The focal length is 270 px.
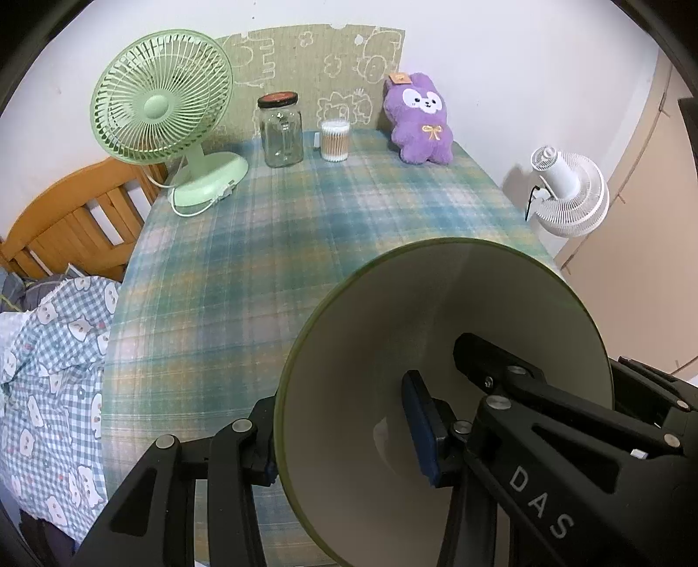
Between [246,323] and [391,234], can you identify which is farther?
[391,234]

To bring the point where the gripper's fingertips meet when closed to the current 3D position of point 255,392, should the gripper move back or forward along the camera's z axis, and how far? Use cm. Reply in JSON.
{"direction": "forward", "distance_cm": 11.4}

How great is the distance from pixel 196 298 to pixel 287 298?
0.122 meters

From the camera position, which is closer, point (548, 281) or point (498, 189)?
point (548, 281)

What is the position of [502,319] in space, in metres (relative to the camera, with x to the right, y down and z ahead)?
(0.068, 0.007, 0.107)

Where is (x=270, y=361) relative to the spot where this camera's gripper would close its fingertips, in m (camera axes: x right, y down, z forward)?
(-0.084, 0.024, 0.132)

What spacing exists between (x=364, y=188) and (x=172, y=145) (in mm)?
317

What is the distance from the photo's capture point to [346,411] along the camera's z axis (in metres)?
0.102

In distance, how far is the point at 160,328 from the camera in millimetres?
271

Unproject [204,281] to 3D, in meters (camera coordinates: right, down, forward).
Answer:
(-0.190, -0.029, 0.309)

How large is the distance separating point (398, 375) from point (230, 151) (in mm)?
590

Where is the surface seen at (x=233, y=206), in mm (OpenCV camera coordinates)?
(-193, -158, 386)

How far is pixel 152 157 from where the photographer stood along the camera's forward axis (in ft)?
0.876

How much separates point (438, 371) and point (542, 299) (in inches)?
2.32

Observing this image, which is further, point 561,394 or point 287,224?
point 287,224

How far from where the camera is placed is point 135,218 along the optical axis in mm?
522

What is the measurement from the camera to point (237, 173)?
1.383ft

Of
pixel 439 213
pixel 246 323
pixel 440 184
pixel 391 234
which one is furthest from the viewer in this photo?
pixel 440 184

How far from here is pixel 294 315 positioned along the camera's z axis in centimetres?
29.2

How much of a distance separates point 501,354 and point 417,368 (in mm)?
41

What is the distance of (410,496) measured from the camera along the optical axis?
0.094m

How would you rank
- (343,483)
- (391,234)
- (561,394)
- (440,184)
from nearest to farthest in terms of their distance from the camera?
1. (561,394)
2. (343,483)
3. (391,234)
4. (440,184)

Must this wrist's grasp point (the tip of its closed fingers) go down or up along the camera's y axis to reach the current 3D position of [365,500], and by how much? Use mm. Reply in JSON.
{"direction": "down", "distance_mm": 41}

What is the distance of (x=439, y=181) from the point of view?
1.464ft

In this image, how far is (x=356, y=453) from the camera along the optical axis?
3.86 inches

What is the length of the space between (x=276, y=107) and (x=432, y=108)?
30.0 centimetres

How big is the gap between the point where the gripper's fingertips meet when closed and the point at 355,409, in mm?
26
